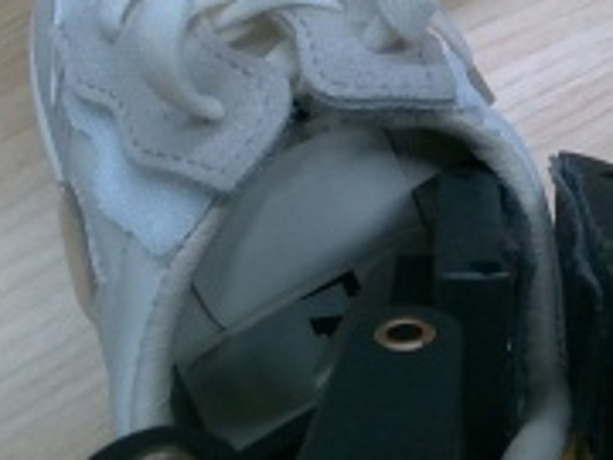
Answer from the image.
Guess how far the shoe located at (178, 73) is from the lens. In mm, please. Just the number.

93

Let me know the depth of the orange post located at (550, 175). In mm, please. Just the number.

Not in view.

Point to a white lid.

White lid not found.

